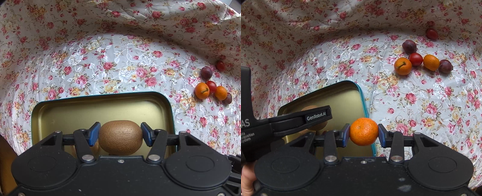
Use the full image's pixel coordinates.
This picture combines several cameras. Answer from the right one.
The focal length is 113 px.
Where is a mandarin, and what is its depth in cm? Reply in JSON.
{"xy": [364, 131], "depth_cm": 11.6}
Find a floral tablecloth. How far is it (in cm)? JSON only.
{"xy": [429, 108], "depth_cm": 23.1}
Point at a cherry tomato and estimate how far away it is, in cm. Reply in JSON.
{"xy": [415, 59], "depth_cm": 24.0}
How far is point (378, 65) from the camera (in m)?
0.286
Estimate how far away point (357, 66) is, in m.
0.300
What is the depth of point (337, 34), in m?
0.357
